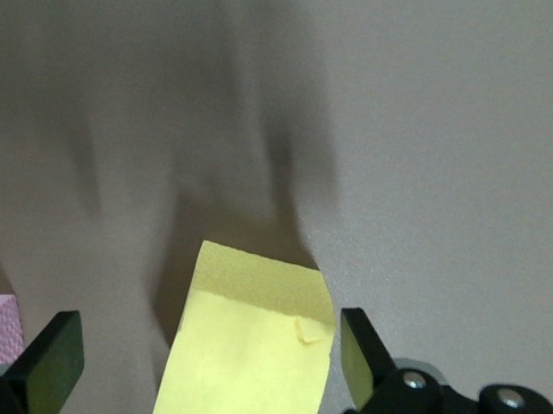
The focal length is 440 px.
Is the yellow block less than 3 cm from where the fingers end? Answer yes or no.
Yes
